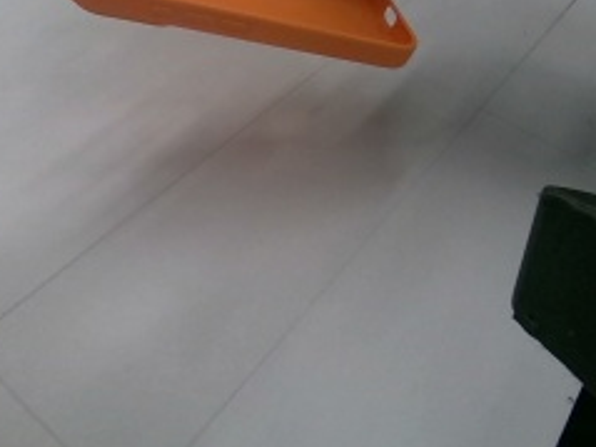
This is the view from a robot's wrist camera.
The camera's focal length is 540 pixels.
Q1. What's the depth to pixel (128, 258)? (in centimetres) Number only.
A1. 23.6

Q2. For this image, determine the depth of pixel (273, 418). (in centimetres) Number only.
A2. 20.7

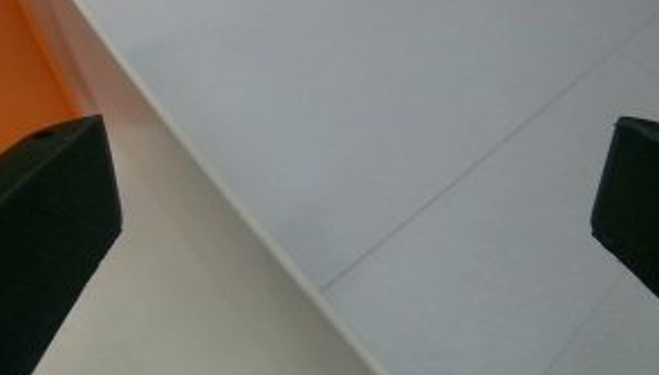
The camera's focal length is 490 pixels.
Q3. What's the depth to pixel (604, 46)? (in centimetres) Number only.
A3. 35.3

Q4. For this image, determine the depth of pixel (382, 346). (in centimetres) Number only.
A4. 21.6

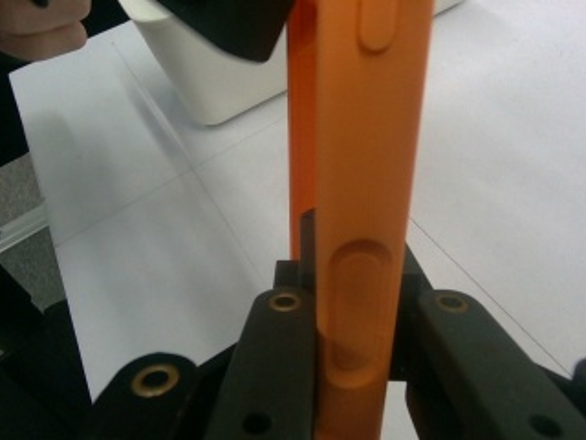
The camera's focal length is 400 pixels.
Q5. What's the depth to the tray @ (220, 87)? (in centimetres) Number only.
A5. 28.0

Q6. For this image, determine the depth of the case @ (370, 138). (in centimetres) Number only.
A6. 5.2

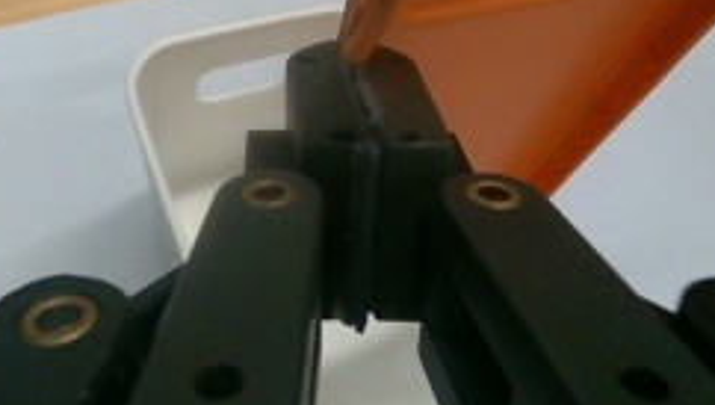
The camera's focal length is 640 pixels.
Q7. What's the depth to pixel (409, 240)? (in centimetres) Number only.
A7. 9.1

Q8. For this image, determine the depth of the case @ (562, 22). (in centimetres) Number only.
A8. 13.6

